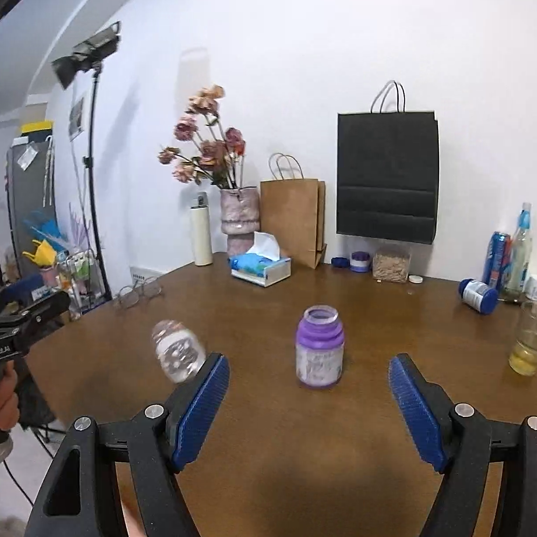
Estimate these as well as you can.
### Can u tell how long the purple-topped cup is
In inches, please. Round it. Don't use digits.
Four inches.

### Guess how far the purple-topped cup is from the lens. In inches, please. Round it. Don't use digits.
Thirteen inches.

